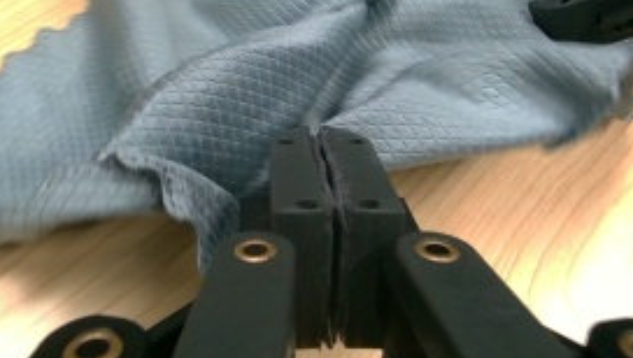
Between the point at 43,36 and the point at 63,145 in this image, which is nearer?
the point at 63,145

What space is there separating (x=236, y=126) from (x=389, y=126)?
3.8 centimetres

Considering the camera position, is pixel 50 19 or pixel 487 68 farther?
pixel 50 19

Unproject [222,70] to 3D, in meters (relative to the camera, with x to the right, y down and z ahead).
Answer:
(-0.022, -0.025, 0.114)

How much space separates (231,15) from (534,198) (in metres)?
0.11

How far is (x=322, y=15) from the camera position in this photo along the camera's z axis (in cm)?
16.4

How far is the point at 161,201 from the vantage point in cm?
10.0

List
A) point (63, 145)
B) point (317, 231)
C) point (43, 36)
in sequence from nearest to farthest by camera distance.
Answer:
point (317, 231)
point (63, 145)
point (43, 36)

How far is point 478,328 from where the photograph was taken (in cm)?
6.0

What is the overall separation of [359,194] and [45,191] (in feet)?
0.20

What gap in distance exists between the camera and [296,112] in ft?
0.45

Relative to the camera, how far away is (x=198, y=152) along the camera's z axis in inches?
4.36

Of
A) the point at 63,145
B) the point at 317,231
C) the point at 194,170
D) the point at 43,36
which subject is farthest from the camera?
the point at 43,36

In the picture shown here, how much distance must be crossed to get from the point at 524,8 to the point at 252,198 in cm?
12.4

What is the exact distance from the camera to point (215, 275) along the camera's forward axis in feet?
0.22

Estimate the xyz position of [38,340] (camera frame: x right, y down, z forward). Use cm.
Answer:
(-6.7, 3.9, 11.8)

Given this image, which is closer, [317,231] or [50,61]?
[317,231]

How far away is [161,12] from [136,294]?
8.7 cm

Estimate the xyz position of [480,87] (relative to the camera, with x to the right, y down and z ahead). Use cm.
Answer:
(4.6, -2.6, 14.7)

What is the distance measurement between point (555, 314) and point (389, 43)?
0.308ft

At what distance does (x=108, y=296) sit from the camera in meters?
0.12

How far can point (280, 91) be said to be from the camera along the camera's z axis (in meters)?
0.13

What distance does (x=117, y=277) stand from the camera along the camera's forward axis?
5.01 inches
